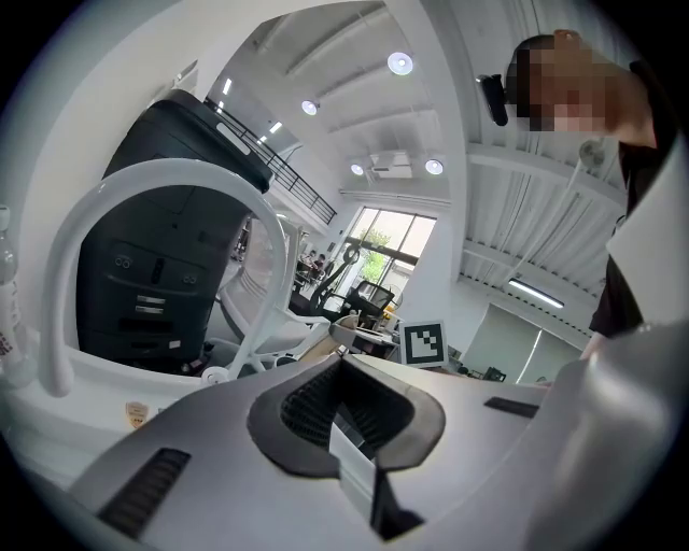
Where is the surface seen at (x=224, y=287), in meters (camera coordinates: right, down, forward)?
(-0.604, 0.068, 0.721)

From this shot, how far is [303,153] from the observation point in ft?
15.830

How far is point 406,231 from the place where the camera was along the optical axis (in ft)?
15.736

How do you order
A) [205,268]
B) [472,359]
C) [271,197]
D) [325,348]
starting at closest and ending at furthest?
[325,348]
[205,268]
[472,359]
[271,197]

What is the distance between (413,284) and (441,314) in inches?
41.83

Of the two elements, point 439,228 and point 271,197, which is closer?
point 439,228

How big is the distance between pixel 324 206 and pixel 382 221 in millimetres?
2338

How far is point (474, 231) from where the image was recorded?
82.84 inches

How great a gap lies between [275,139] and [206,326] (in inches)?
259.99

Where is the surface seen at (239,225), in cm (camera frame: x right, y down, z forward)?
(-40.0, -19.1, 55.3)

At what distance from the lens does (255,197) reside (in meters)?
0.100

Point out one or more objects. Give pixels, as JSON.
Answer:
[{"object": "bottle", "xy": [8, 302]}]

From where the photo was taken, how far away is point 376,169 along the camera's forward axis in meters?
4.452

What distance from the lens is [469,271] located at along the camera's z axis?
3265mm

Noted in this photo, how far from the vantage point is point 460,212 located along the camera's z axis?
5.511 ft

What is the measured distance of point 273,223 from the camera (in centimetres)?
12.9

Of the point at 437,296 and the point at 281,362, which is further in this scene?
the point at 437,296

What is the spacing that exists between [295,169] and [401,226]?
4.076m
